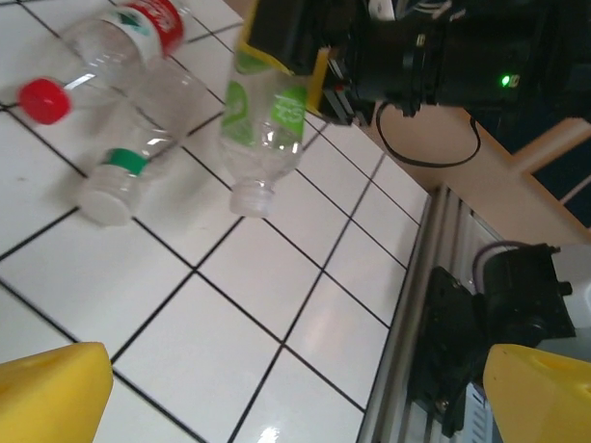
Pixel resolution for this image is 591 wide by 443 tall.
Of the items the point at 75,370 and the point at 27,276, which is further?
the point at 27,276

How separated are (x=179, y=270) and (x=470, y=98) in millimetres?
250

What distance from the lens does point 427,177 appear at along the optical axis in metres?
0.69

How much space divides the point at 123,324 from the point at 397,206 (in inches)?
15.94

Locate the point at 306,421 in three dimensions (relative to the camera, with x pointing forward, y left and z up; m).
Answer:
(0.308, -0.009, -0.163)

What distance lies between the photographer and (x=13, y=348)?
0.749 feet

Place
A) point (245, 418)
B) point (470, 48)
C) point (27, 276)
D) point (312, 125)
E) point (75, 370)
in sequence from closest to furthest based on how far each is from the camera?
point (75, 370) < point (470, 48) < point (27, 276) < point (245, 418) < point (312, 125)

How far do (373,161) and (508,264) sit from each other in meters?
0.26

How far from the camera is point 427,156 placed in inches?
26.13

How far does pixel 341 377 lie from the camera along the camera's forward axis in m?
0.35

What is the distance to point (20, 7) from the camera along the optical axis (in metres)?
0.36

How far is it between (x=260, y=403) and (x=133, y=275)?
14.0 centimetres

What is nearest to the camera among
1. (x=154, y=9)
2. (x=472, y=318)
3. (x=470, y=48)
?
(x=470, y=48)

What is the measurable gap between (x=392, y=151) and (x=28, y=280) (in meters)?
0.56

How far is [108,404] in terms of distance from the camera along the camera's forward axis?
24.0 centimetres

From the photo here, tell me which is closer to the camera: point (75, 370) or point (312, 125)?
point (75, 370)

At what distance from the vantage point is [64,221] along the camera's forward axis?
284mm

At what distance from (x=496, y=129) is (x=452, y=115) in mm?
70

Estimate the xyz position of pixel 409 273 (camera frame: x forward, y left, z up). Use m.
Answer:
(0.487, -0.145, -0.066)

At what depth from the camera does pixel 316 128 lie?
1.782 feet

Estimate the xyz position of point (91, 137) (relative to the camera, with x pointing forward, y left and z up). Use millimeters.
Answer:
(333, 180, 74)

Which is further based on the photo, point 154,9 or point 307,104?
point 154,9

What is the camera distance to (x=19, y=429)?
0.06 m
